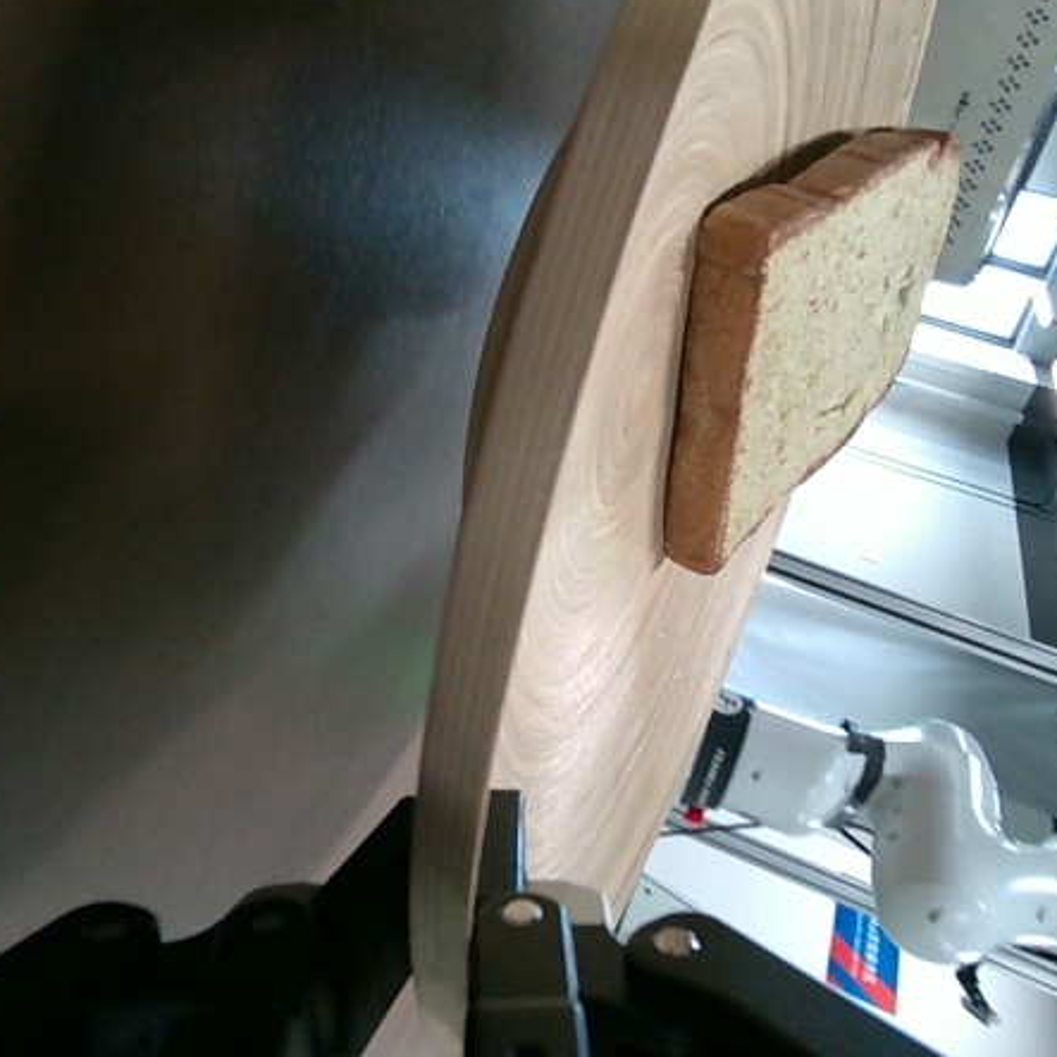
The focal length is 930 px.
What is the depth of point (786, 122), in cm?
17.2
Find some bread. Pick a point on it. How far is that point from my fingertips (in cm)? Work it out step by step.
Where the fingertips would meet: at (450, 844), depth ≈ 16.4 cm
Bread: at (817, 263), depth ≈ 16.9 cm
Ahead = object depth - fingertip depth = 16.9 - 16.4 = 0.5 cm
Right of the fingertips ≈ 6.7 cm
Down from the fingertips ≈ -10.5 cm
Total distance = √(ahead² + right² + down²) = √(0.5² + 6.7² + (-10.5)²) = 12.5 cm
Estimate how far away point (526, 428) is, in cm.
11.2
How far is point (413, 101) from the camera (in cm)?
17.9
